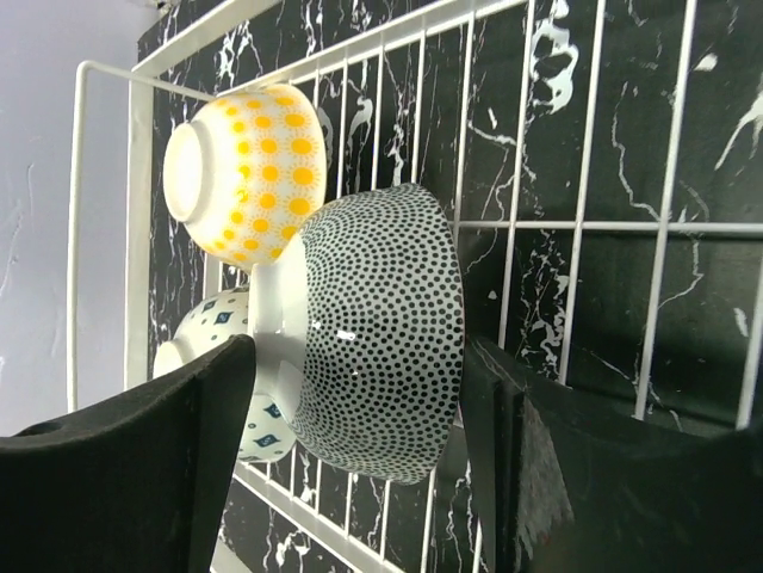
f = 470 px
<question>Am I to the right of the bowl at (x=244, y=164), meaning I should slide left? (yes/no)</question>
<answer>yes</answer>
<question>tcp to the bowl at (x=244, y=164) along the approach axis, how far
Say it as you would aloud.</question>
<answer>twelve centimetres</answer>
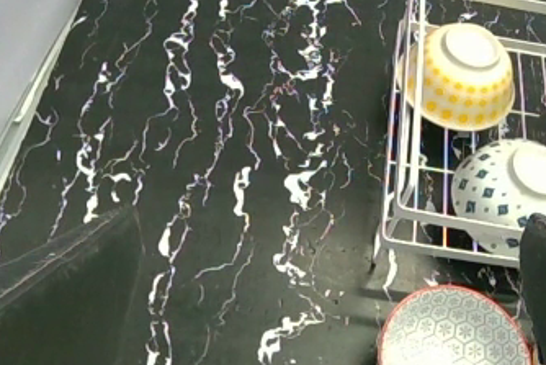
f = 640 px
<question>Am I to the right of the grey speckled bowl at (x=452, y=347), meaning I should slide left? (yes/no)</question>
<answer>no</answer>
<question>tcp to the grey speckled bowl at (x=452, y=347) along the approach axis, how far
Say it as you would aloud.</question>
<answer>twelve centimetres</answer>
